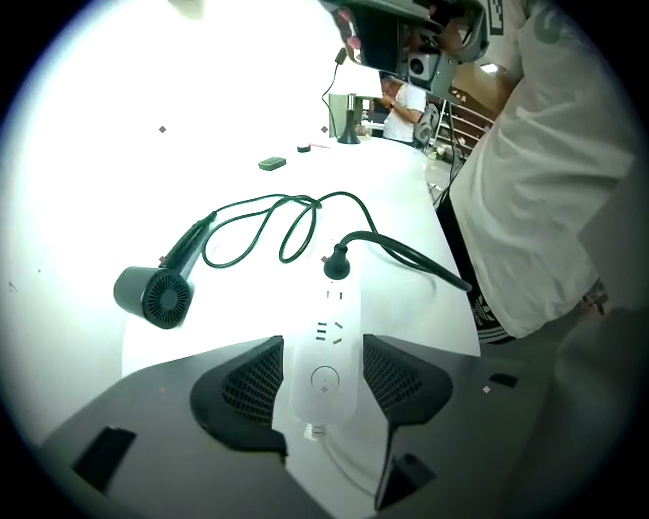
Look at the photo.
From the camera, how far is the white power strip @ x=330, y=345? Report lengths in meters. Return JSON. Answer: {"value_m": 0.124}
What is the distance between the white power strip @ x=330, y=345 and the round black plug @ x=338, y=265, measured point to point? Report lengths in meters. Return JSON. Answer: {"value_m": 0.074}
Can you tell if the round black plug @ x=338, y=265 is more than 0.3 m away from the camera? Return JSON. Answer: {"value": false}
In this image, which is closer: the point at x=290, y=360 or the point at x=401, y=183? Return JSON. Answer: {"value": "point at x=290, y=360"}
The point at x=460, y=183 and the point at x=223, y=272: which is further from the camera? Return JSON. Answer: {"value": "point at x=460, y=183"}
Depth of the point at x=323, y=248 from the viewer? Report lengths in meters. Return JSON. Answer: {"value_m": 0.176}
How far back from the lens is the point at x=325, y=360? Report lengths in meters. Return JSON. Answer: {"value_m": 0.117}
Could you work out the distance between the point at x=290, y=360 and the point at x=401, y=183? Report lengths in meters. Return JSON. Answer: {"value_m": 0.396}
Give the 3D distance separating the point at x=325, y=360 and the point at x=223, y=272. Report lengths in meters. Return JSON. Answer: {"value_m": 0.178}
